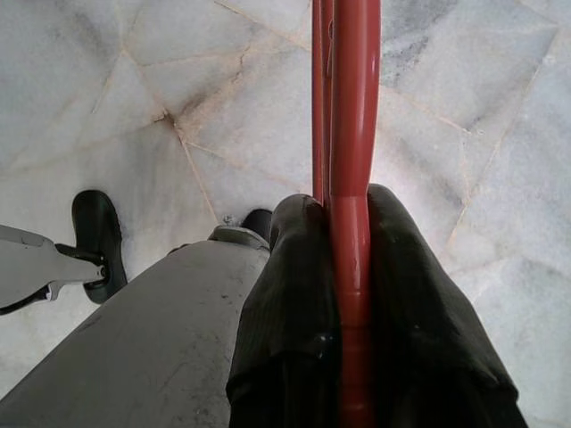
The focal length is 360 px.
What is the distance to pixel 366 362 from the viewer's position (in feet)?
0.21

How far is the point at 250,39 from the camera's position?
0.60m

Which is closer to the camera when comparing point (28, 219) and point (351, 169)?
point (351, 169)

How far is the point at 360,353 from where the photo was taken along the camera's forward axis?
0.06m

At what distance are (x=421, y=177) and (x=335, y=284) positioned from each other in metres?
0.62

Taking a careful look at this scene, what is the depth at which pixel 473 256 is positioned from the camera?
2.144 ft

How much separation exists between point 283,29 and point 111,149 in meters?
0.36

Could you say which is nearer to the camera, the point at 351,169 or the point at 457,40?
the point at 351,169

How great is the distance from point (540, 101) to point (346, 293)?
0.77m

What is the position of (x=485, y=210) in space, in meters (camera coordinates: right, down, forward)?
(0.370, 0.002, 0.650)

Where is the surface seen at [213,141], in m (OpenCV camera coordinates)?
(-0.120, -0.117, 0.612)

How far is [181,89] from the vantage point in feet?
1.98

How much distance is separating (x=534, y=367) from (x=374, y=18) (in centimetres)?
84.3

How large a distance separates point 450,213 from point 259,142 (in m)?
0.37

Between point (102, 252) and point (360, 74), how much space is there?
0.60 m

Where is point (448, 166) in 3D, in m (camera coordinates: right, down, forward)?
(0.297, -0.079, 0.640)

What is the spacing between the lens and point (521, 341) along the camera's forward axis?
2.210 ft

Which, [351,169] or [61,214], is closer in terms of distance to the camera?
[351,169]

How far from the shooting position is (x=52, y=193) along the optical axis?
60.4cm

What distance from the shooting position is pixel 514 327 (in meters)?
0.67

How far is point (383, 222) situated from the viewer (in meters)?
0.07
